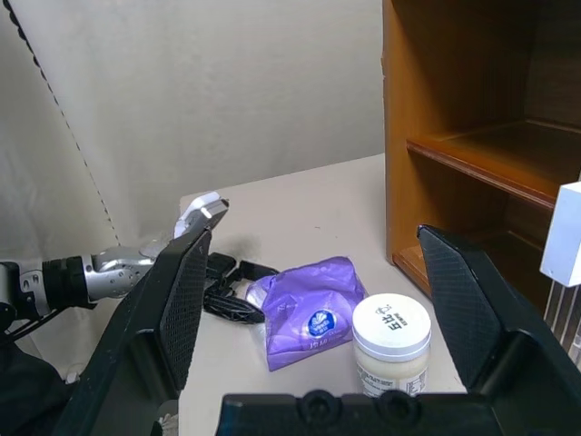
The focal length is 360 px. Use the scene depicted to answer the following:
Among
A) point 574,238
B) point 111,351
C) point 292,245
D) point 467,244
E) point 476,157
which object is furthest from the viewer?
point 292,245

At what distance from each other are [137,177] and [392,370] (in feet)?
2.798

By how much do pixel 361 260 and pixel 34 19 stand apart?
81.3cm

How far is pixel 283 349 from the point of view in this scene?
306 mm

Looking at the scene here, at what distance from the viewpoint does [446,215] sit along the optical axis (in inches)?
15.81

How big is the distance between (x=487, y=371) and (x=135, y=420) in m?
0.071

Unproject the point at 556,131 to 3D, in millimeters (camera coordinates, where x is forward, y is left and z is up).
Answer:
(333, -256, 81)

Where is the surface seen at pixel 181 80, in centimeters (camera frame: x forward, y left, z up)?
(84.2, 24.8, 32.4)

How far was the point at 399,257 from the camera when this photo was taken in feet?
1.324

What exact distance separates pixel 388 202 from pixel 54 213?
853mm

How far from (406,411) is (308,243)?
43.4cm

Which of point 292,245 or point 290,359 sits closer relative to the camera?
point 290,359

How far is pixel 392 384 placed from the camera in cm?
23.2

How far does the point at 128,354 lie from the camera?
6.5cm

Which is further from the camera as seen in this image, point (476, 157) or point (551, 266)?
point (476, 157)

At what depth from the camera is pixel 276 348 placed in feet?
0.998

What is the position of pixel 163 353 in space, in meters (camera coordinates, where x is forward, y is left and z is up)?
(0.070, 0.024, -0.027)

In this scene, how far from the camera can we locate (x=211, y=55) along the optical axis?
833 mm

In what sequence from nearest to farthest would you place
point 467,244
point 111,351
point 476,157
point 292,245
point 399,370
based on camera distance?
point 111,351
point 467,244
point 399,370
point 476,157
point 292,245

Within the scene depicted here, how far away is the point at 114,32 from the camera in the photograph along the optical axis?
2.524 feet

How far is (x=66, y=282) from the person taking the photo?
38.0 cm

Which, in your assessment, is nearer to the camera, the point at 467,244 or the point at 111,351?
the point at 111,351

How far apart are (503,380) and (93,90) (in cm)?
93.9
